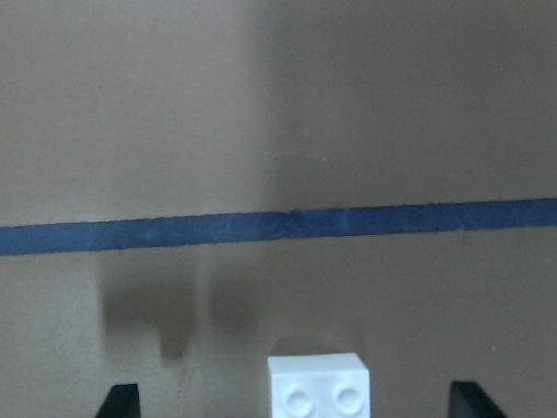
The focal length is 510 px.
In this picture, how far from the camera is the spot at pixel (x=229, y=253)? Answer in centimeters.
I'd say 18.4 cm.
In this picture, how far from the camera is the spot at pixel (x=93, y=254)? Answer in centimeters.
I'd say 17.9 cm.
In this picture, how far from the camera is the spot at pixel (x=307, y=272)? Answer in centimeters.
I'd say 18.6 cm.
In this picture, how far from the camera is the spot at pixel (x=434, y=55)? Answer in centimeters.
I'd say 18.7 cm.
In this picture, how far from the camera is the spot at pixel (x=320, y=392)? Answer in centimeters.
I'd say 16.8 cm.
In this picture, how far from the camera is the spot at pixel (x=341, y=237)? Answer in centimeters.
I'd say 18.7 cm.
